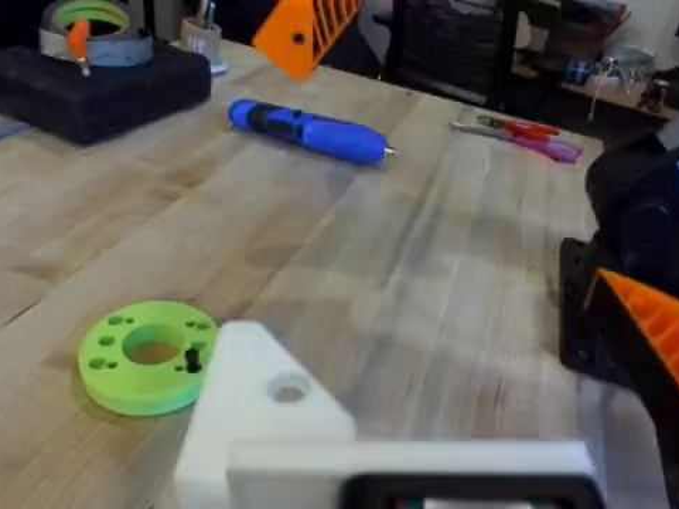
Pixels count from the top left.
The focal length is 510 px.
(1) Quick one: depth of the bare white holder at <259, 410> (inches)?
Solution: About 4.1 in.
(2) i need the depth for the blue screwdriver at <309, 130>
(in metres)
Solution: About 0.633 m.
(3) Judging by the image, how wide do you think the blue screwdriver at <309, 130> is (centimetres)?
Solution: About 4.5 cm.
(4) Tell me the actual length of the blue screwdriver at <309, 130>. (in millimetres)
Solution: About 216 mm.
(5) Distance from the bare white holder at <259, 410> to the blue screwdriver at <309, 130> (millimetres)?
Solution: About 563 mm.
